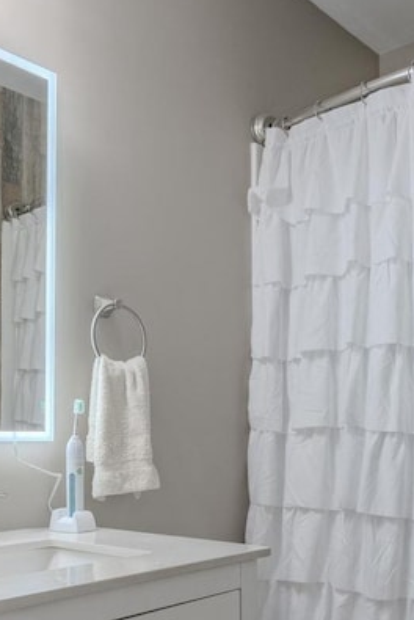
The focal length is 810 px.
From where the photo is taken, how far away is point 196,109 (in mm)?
2276

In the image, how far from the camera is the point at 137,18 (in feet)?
7.01

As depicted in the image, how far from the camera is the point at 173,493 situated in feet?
6.79

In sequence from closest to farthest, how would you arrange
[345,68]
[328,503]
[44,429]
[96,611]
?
[96,611], [44,429], [328,503], [345,68]

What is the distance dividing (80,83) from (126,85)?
0.48ft

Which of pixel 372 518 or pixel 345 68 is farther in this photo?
pixel 345 68

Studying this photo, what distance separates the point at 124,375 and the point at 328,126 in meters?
0.94

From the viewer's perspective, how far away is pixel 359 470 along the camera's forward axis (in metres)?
2.08

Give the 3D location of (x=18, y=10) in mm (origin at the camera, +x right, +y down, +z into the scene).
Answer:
(-388, -611, 1863)

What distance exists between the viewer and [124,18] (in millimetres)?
2101

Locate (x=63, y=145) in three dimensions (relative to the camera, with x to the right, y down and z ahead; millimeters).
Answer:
(-313, -353, 1920)

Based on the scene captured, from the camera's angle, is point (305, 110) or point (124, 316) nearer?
point (124, 316)

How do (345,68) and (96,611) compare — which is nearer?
(96,611)

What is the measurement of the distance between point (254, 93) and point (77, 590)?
174 centimetres

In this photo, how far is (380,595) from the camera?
1.96m

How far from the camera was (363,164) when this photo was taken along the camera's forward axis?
2215mm

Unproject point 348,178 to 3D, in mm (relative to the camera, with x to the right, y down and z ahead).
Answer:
(386, -344, 2230)

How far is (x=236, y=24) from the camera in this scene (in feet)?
7.97

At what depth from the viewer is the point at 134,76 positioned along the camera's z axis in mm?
2110

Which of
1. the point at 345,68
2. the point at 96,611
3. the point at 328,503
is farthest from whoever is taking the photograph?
the point at 345,68

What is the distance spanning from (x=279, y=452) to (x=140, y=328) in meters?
0.56

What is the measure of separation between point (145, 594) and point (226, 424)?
1.09 m

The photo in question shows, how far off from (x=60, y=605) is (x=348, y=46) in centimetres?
230
